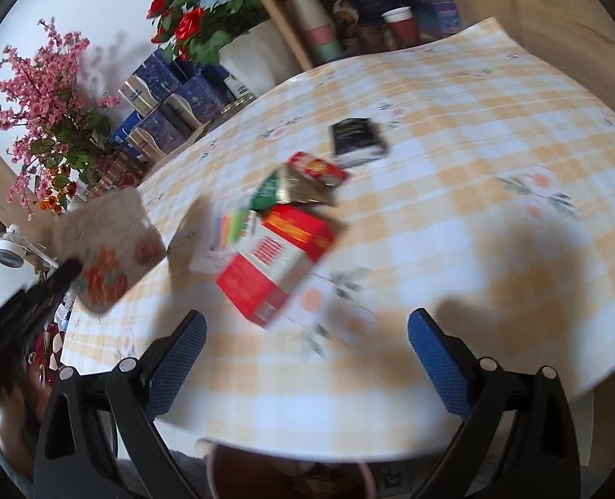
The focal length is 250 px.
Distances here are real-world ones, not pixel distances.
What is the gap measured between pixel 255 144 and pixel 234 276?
251 mm

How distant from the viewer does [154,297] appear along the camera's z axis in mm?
272

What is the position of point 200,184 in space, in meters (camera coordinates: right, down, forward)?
(-0.174, -0.106, 0.376)

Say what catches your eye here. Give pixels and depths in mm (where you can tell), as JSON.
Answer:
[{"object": "black packet", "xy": [359, 142], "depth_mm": 221}, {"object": "colourful striped paper", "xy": [232, 228], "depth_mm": 266}, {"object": "small red packet", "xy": [318, 169], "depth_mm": 239}, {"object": "green packet", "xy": [291, 191], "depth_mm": 202}, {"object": "brown trash bin", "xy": [287, 488]}]

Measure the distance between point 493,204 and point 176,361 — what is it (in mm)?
212

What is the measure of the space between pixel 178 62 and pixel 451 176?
85.1cm

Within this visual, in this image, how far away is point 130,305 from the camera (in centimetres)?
29.2

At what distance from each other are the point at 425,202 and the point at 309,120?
0.232 metres

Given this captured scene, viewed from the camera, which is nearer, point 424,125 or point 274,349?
point 274,349

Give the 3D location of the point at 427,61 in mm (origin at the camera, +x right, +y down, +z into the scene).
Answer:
(209, -326, 309)

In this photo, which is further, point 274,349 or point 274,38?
point 274,38

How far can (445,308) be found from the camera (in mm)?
133

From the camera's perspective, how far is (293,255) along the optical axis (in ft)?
0.575

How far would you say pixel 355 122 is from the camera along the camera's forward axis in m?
0.240

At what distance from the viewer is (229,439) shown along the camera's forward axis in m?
0.141

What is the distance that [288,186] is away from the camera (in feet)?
0.664

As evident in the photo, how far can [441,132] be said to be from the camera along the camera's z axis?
0.207m
